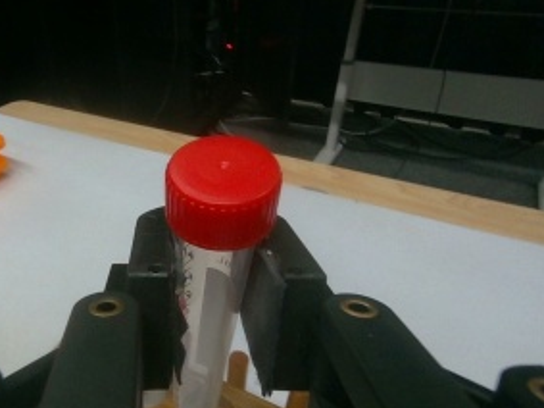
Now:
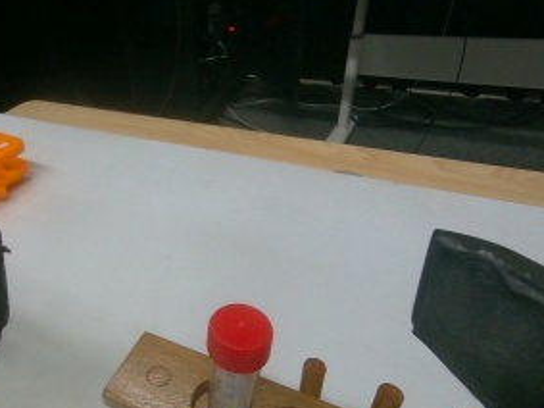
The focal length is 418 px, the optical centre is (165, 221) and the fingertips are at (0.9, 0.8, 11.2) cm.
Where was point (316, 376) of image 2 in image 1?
[240, 367]
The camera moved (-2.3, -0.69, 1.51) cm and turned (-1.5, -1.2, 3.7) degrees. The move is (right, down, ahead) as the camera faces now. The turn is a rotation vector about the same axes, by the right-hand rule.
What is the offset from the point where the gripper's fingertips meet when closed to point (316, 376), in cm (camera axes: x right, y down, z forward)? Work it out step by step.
Match in image 1: (240, 367)
Lens distortion: small
With the camera's turn undone = (240, 367) rotated by (1.5, 1.2, -3.7) degrees = (257, 350)
Parallax in x = 257 - 316 = -59 px
Pixels from centre = 257 - 165 = 92 px
Depth = (focal length × move right - pixels from centre × move ahead) / parallax = (418 × (-2.3) - 92 × 1.51) / (-59) = (-961.4 - 138.92) / (-59) = -1100.32 / (-59) = 18.6 cm
Right of the camera = (x - centre x) × depth / focal length = (316 - 165) × 18.6 / 418 = 6.7 cm
Down from the camera = (y - centre y) × depth / focal length = (376 - 221) × 18.6 / 418 = 6.9 cm
Offset = (right, down, depth) - fingertips = (6.7, 6.9, 18.6) - (0.9, 0.8, 11.2) = (5.8, 6.1, 7.4) cm
Between the fingers? no
